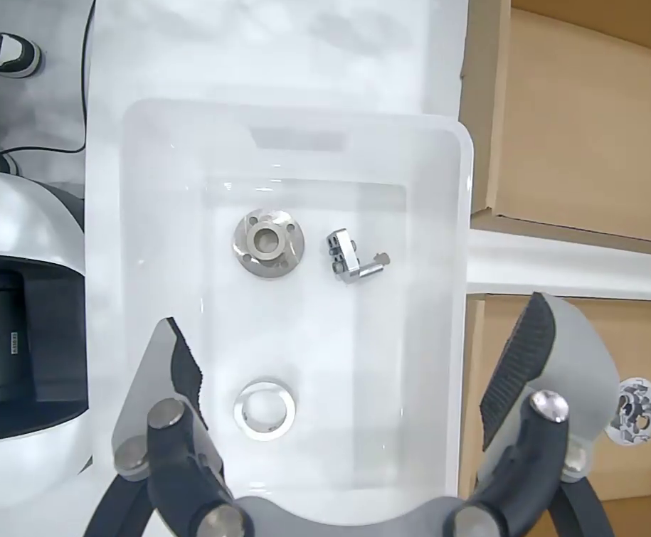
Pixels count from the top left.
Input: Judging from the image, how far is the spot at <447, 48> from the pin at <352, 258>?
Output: 21.2 centimeters.
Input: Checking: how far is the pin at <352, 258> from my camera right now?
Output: 28.1 centimeters.
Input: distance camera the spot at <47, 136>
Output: 90.6 centimeters.
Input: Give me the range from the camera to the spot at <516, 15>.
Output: 29.2 centimeters.
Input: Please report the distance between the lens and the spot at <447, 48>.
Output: 29.6 centimeters.
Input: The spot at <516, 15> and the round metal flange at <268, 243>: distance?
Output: 31.2 centimeters.
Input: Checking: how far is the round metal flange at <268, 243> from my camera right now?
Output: 28.5 centimeters.
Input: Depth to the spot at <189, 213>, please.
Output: 28.7 centimeters.
